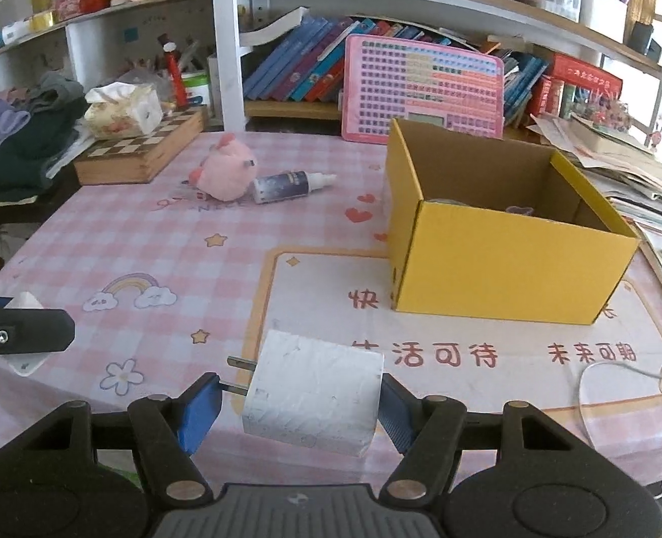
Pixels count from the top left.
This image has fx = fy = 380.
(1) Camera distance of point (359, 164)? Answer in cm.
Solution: 59.5 cm
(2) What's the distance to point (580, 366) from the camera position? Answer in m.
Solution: 0.303 m
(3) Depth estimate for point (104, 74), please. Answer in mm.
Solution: 767 mm
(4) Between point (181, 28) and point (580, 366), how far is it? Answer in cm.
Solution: 109.5 cm
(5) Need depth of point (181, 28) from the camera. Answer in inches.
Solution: 31.4 in
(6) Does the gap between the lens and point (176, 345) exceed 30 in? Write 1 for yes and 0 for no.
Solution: 0
